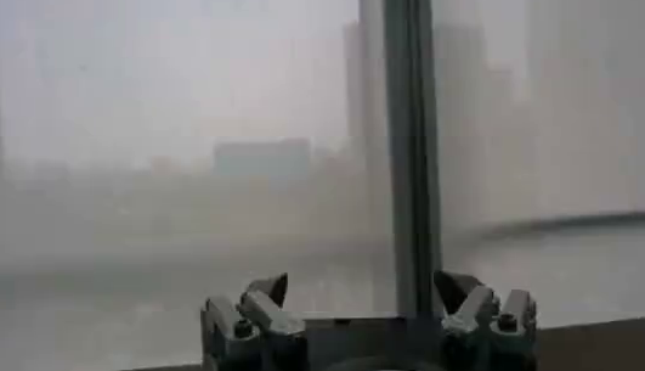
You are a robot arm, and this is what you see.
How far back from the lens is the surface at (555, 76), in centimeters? Around 79.8 cm.
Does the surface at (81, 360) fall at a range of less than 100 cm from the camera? yes
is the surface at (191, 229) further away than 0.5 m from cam yes
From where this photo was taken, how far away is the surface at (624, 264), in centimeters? It's 80.8 cm away.
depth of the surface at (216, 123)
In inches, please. I'd say 30.4 in.
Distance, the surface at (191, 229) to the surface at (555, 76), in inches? approx 31.2 in
